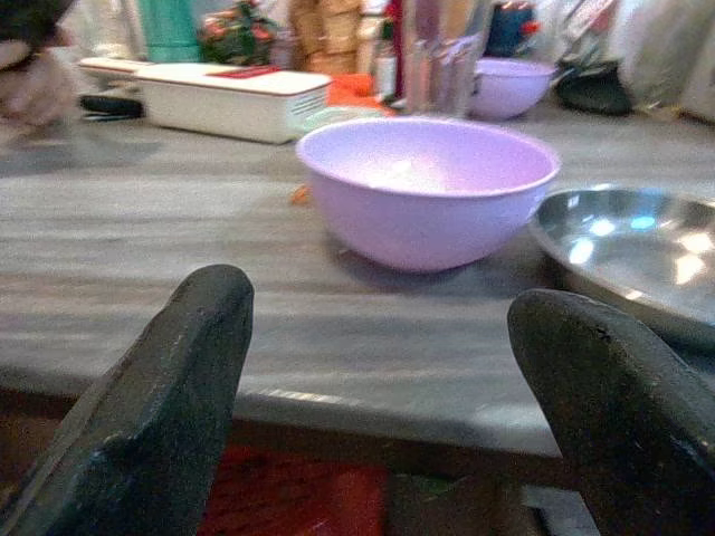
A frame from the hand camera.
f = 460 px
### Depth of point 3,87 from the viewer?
About 0.363 meters

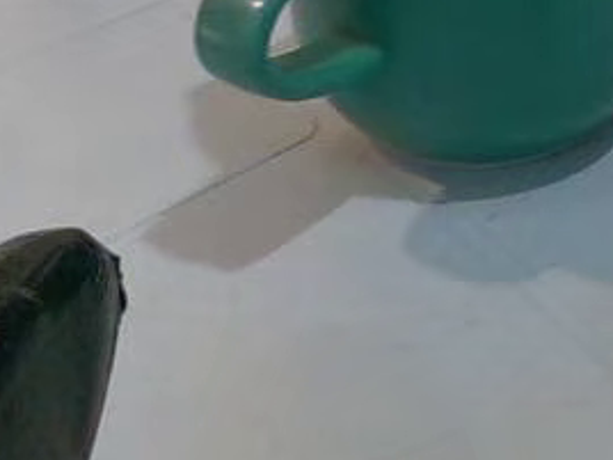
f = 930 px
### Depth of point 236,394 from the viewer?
About 0.145 meters

